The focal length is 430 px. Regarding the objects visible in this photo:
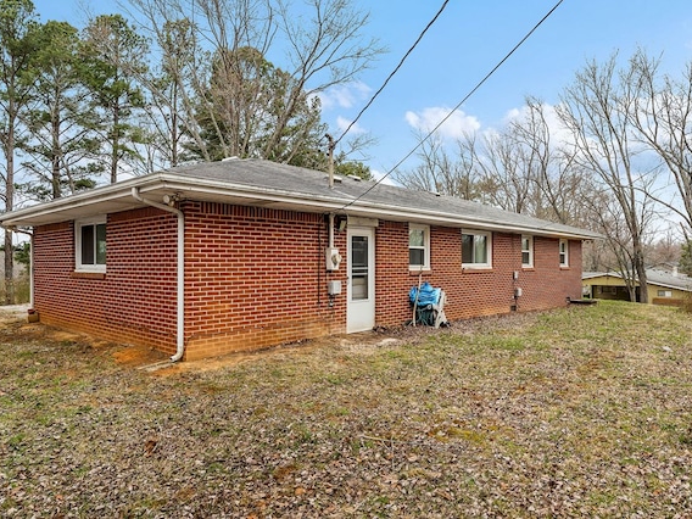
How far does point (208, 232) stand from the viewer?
242 inches

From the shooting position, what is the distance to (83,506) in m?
2.59

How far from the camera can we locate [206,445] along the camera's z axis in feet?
11.0

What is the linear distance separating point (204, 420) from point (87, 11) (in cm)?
1925

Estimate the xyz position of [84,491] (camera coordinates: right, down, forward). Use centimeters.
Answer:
(-162, 144, 274)

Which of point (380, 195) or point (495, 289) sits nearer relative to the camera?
point (380, 195)

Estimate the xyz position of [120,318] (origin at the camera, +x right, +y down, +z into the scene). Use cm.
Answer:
(-374, 98, 730)

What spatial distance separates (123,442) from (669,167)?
26.8 m

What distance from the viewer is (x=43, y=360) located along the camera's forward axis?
6.18 meters

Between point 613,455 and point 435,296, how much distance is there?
19.4 feet

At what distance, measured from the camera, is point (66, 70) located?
18.5 m

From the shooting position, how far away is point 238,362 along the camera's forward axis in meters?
5.86

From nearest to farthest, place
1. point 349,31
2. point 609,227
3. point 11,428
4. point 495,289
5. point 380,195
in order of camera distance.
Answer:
point 11,428 < point 380,195 < point 495,289 < point 349,31 < point 609,227

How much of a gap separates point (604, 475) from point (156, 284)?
5.90 meters

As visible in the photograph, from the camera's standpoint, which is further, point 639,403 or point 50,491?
point 639,403

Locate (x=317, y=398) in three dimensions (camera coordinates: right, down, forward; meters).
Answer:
(-0.29, 1.41, 4.38)

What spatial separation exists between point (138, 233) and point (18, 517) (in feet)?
16.2

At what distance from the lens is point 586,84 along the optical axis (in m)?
23.6

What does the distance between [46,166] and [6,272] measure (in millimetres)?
4799

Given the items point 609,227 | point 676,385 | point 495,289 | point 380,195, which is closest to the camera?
point 676,385

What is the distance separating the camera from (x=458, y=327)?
353 inches

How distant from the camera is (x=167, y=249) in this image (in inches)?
245
